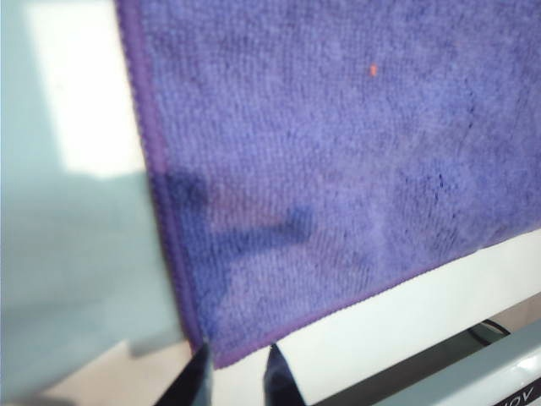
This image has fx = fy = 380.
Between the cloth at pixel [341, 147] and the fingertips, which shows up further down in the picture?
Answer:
The fingertips
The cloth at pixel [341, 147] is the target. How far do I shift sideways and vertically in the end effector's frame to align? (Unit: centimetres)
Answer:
Right by 2.9 cm and up by 3.6 cm
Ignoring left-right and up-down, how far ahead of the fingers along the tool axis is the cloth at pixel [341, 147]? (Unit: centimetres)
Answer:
5.1 cm
